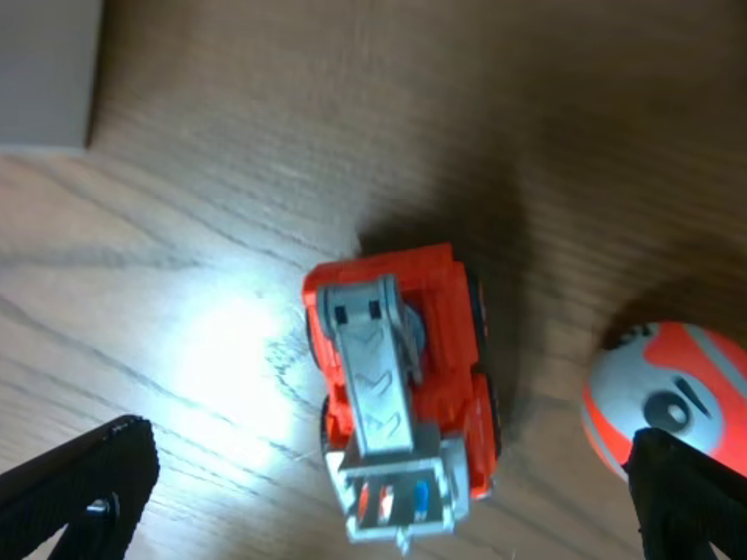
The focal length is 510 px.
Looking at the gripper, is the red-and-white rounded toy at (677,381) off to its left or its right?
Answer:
To line up with the red-and-white rounded toy at (677,381), the gripper must shift right.
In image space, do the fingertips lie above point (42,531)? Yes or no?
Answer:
Yes.
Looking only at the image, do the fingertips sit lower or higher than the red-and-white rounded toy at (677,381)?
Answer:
The fingertips are lower in the image.
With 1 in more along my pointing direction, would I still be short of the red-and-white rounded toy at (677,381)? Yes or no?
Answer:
yes
